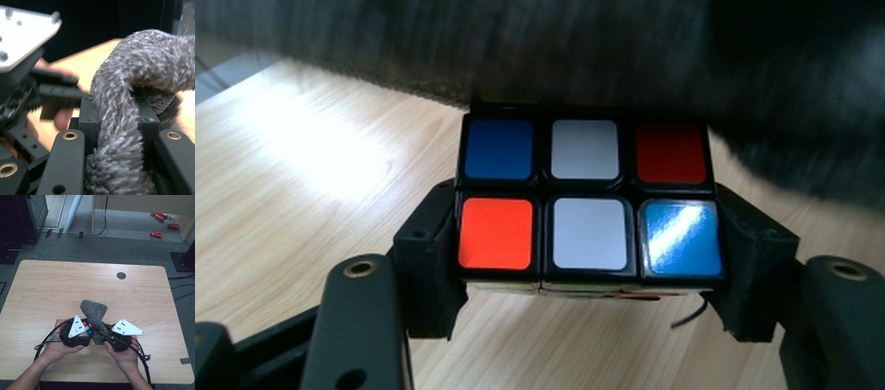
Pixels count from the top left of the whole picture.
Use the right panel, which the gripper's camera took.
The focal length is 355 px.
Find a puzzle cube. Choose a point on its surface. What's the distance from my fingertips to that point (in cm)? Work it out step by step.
Where the fingertips would meet: pixel (569, 218), depth ≈ 11.4 cm
Puzzle cube: pixel (584, 199), depth ≈ 8.3 cm
Forward = object depth − fingertip depth = 8.3 − 11.4 = -3.1 cm
Right of the fingertips ≈ 0.1 cm
Down from the fingertips ≈ -0.7 cm
Distance = √(forward² + right² + down²) = √((-3.1)² + 0.1² + (-0.7)²) = 3.2 cm
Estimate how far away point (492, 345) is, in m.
0.156
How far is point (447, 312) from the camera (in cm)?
8.0
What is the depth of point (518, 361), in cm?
15.0
